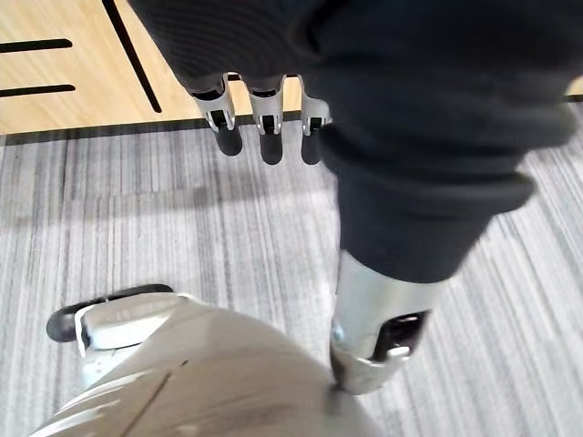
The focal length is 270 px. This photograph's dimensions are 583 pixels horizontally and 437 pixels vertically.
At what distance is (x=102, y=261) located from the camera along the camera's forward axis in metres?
0.486

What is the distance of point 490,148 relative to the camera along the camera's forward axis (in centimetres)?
4.5

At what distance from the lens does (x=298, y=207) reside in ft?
1.855

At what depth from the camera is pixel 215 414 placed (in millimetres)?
110

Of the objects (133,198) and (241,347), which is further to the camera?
(133,198)

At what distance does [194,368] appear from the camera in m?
0.127

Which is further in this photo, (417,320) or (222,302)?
(222,302)

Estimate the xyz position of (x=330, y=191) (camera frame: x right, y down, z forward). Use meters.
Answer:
(0.064, -0.074, 0.587)

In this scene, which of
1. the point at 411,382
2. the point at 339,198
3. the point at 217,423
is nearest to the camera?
the point at 339,198

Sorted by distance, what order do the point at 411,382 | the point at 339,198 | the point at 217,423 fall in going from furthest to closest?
the point at 411,382
the point at 217,423
the point at 339,198

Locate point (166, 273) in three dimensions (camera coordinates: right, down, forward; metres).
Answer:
(-0.239, 0.084, 0.490)

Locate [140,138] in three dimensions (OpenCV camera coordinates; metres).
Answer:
(-0.328, -0.180, 0.568)

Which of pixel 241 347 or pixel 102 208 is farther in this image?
pixel 102 208

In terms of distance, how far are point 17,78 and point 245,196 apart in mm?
359

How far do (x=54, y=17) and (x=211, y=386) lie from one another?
409mm

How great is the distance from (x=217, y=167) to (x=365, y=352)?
1.817ft

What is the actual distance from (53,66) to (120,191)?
231 mm

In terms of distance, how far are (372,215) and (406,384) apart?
53.2 centimetres

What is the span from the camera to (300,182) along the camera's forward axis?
23.01 inches

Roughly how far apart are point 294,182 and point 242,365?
482 mm

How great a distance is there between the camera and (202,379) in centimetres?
12.0

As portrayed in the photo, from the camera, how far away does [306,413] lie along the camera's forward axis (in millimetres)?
107

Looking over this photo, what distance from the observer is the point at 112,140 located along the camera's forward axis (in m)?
0.558
